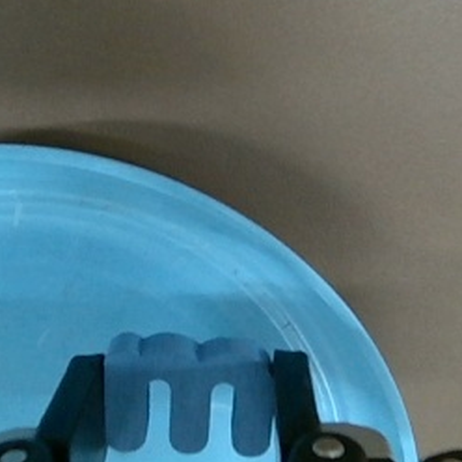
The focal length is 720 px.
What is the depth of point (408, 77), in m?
0.17
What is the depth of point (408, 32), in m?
0.17
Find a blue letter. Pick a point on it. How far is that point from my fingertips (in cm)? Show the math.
Where the fingertips would meet: at (187, 394), depth ≈ 16.4 cm
Blue letter: at (185, 394), depth ≈ 14.8 cm
Ahead = object depth − fingertip depth = 14.8 − 16.4 = -1.6 cm
Right of the fingertips ≈ 0.0 cm
Down from the fingertips ≈ -0.6 cm
Total distance = √(ahead² + right² + down²) = √((-1.6)² + 0.0² + (-0.6)²) = 1.7 cm
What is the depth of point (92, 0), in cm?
17.0
